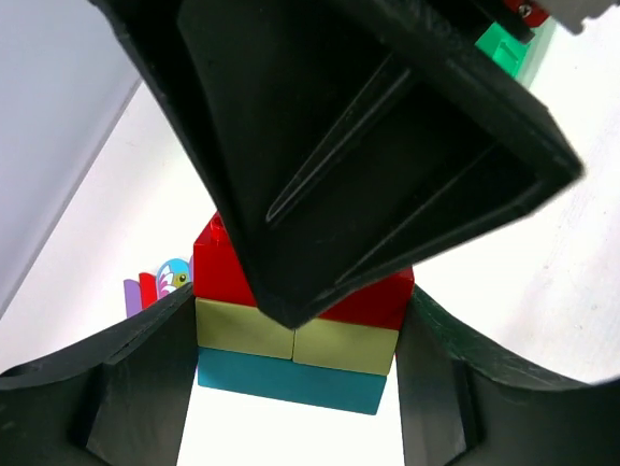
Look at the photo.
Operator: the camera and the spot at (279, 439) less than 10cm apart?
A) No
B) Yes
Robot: A
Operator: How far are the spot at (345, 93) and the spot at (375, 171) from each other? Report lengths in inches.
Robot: 0.6in.
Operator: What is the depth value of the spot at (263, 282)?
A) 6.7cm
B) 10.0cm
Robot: B
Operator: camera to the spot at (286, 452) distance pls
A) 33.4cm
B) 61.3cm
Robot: A
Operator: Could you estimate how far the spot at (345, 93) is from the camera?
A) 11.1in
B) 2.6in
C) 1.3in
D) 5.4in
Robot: B
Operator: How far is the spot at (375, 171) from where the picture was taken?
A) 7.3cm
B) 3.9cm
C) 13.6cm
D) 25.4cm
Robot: A
